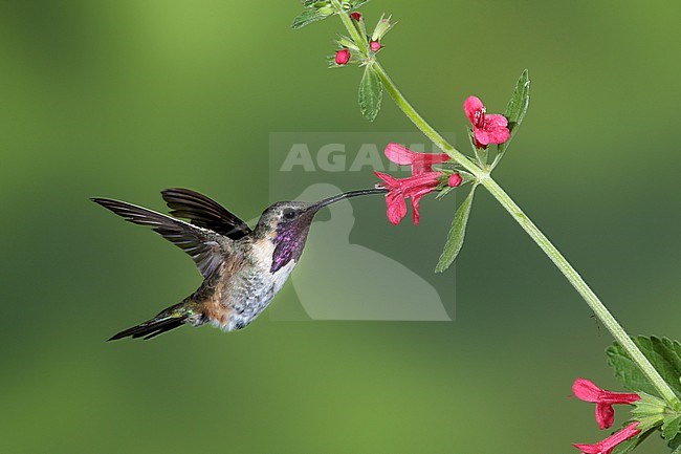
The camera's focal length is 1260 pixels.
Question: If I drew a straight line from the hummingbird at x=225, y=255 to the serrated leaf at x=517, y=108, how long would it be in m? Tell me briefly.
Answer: Just about 0.116 m.

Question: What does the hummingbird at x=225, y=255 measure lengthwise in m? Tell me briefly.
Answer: Roughly 0.094 m at its longest.

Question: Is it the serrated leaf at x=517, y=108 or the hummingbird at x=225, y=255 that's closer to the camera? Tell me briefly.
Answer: The serrated leaf sits closer.

